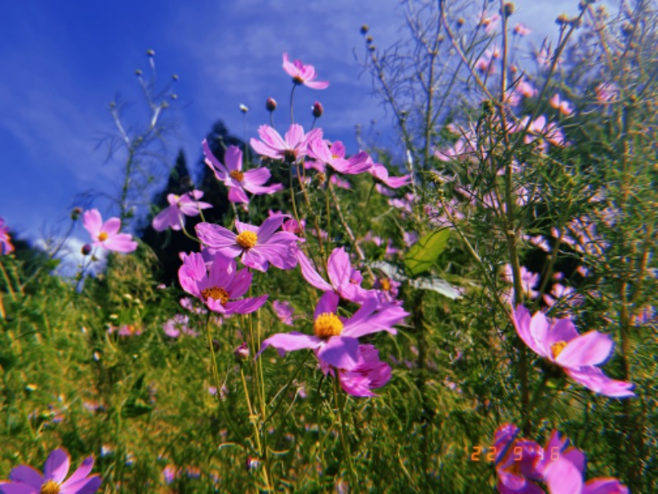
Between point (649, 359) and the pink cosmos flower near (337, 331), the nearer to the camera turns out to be the pink cosmos flower near (337, 331).
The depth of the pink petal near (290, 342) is 24.5 centimeters.
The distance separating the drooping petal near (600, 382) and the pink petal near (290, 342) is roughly 14.3 centimeters.
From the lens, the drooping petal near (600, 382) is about 24.1 centimeters away.
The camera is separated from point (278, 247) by 32.4 centimeters.
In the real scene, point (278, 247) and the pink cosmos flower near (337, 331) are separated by 8.6 centimeters, point to point.
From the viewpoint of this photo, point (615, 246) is 38.0 centimeters away.
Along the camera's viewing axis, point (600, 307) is 36.9 centimeters out.
